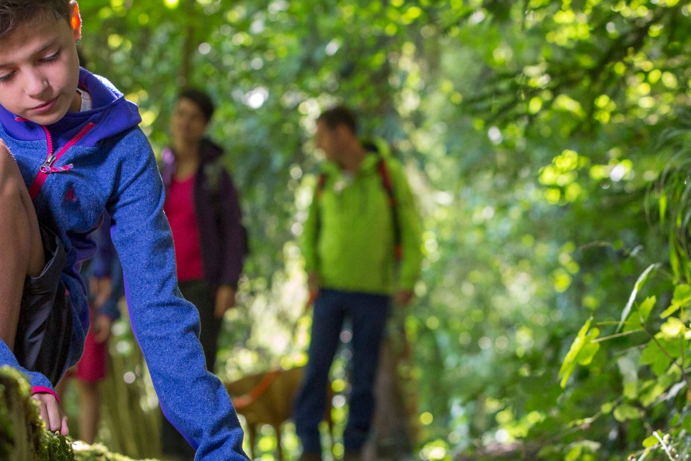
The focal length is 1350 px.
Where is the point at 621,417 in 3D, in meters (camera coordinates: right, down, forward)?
(0.77, 0.52, 3.70)

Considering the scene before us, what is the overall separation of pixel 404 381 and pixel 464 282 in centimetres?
514

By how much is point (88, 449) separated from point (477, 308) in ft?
49.3

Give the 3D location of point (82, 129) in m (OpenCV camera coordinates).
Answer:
(-0.60, -0.23, 3.12)

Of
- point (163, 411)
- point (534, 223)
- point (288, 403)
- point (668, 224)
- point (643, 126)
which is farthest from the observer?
point (534, 223)

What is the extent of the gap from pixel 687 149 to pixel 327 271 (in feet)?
14.2

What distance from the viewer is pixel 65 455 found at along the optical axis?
3028mm

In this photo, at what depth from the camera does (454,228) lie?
18.7 metres

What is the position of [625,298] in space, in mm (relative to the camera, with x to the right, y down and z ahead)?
(1063, 258, 5068)

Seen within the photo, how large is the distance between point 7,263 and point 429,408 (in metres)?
15.4

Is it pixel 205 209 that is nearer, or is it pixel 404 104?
pixel 205 209

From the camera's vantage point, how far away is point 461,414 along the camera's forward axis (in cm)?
1574

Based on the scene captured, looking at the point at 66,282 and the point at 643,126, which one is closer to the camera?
the point at 66,282

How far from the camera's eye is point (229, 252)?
7642 millimetres

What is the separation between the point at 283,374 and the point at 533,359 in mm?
5010

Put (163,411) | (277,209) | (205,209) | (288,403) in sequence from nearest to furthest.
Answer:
(163,411) < (205,209) < (288,403) < (277,209)

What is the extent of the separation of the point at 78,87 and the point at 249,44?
29.1 feet

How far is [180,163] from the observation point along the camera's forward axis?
25.0 feet

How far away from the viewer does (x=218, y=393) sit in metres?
2.80

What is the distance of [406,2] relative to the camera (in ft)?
21.4

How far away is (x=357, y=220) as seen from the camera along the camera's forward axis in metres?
8.16

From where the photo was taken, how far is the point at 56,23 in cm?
301
